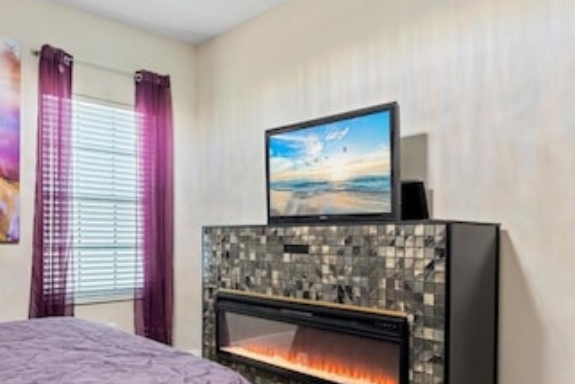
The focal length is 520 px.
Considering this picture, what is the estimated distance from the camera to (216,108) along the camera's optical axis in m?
4.51

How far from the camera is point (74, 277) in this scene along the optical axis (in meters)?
3.75

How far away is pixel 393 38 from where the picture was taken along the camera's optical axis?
3.14 meters

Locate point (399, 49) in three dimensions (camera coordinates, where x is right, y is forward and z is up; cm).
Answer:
(65, 311, 82)

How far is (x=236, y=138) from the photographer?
14.0ft

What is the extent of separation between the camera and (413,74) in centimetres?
302

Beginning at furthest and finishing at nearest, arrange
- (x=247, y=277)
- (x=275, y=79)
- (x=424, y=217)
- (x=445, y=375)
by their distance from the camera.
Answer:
(x=275, y=79)
(x=247, y=277)
(x=424, y=217)
(x=445, y=375)

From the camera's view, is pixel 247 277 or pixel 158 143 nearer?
pixel 247 277

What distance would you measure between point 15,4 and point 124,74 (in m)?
0.85

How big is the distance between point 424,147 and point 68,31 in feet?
8.99

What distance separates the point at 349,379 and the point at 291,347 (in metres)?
0.44

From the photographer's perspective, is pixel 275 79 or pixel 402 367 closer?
pixel 402 367

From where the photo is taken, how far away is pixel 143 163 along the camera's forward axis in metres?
4.24

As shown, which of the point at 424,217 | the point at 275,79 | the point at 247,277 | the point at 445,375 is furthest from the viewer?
the point at 275,79

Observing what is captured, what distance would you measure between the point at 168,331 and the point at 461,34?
3.05 m

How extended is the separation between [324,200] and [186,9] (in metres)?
1.98

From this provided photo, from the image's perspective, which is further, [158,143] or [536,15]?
[158,143]

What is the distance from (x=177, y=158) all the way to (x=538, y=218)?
3.01 m

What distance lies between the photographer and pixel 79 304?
3774mm

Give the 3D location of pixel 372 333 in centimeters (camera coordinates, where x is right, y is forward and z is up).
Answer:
(42, 249, -70)

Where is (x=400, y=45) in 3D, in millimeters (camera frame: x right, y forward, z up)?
(659, 3100, 838)

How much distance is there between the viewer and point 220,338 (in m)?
3.45

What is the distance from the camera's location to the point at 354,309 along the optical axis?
259cm
